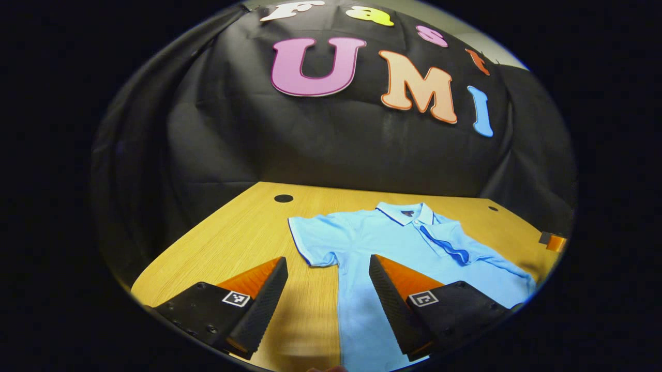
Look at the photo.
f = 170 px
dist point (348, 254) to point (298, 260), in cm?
Around 7.8 cm.
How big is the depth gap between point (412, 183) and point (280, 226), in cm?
Just about 24.9 cm.
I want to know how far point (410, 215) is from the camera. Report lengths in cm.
Close to 38.5 cm.
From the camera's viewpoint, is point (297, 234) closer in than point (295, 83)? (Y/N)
Y
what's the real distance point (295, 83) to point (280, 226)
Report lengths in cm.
About 47.5 cm.
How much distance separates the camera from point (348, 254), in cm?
Looks like 23.8 cm.
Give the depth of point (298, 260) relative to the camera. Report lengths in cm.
About 21.4 cm.
